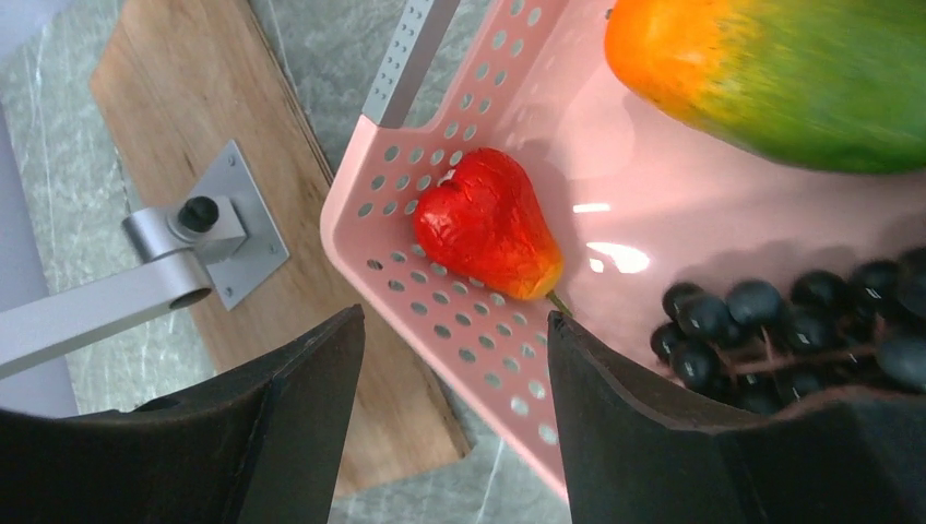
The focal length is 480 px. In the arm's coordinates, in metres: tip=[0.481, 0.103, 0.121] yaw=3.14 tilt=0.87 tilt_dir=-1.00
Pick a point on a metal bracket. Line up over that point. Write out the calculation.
Metal bracket: pixel (239, 273)
Going straight down, the gripper lands at: (564, 272)
Error right in the picture ≈ -0.267 m
Error up in the picture ≈ -0.029 m
Picture right, in the arm's axes = (cos(yaw), sin(yaw)) = (cos(3.14), sin(3.14)) = (-1.000, 0.002)
Picture up, in the arm's axes = (-sin(yaw), cos(yaw)) = (-0.002, -1.000)
Move = error right × picture right + error up × picture up = -0.267 × (-1.000, 0.002) + (-0.029) × (-0.002, -1.000) = (0.267, 0.028) m
Target = tip + move = (0.481, 0.103) + (0.267, 0.028) = (0.748, 0.131) m
Length of the move = √(0.267² + 0.028²) = 0.268 m
Lined up to begin with (within 0.02 m)? 0.268 ≥ 0.02, so no
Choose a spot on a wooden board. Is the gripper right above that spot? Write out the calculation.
Wooden board: pixel (191, 90)
Going straight down, the gripper lands at: (564, 272)
Error right in the picture ≈ -0.308 m
Error up in the picture ≈ 0.113 m
Picture right, in the arm's axes = (cos(yaw), sin(yaw)) = (cos(3.14), sin(3.14)) = (-1.000, 0.002)
Picture up, in the arm's axes = (-sin(yaw), cos(yaw)) = (-0.002, -1.000)
Move = error right × picture right + error up × picture up = -0.308 × (-1.000, 0.002) + 0.113 × (-0.002, -1.000) = (0.308, -0.114) m
Target = tip + move = (0.481, 0.103) + (0.308, -0.114) = (0.789, -0.011) m
Length of the move = √(0.308² + (-0.114)²) = 0.328 m
Lined up (within 0.02 m)? 0.328 ≥ 0.02, so no
